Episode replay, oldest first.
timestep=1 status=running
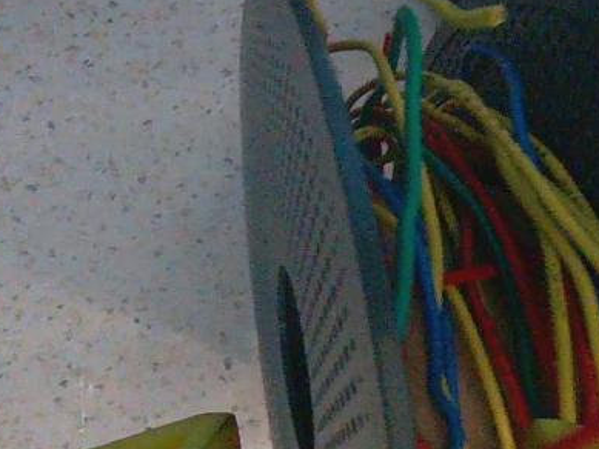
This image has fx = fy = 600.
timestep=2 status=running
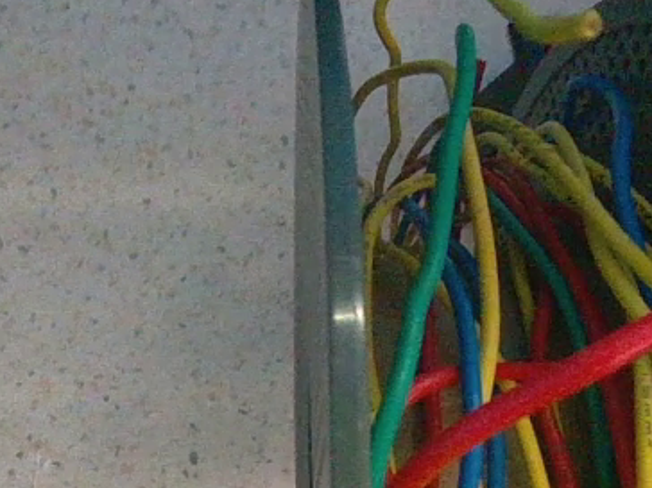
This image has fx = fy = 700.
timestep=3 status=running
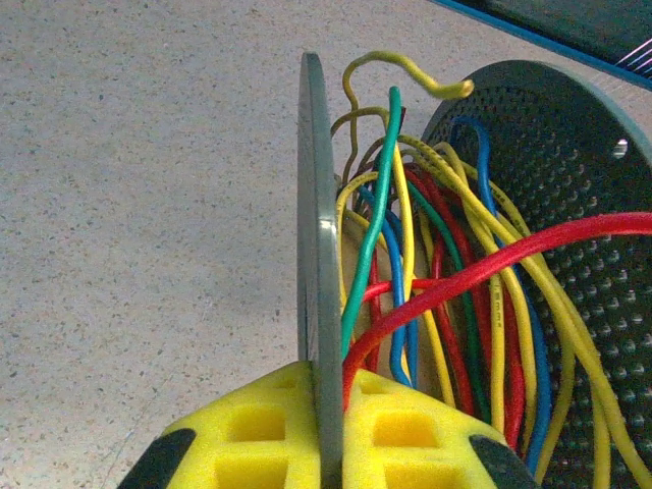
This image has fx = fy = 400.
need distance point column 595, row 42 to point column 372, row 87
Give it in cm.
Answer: About 39.0 cm
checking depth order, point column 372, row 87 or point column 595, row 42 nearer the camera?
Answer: Point column 372, row 87
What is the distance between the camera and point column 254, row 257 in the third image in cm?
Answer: About 33.9 cm
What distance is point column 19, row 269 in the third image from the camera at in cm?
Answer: About 28.1 cm
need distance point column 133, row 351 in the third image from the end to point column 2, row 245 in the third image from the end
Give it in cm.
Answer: About 6.5 cm
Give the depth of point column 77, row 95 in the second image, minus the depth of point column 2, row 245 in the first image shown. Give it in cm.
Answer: 4.6 cm
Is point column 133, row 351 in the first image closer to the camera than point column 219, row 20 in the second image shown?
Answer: Yes
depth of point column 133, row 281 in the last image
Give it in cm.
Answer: About 30.3 cm
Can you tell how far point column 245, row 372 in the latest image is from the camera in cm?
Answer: About 31.4 cm
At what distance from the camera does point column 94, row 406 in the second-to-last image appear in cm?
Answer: About 26.9 cm
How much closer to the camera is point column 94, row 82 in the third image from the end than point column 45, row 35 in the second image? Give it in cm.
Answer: 4.3 cm
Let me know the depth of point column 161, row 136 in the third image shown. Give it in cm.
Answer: About 33.8 cm
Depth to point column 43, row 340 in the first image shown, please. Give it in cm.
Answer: About 25.0 cm
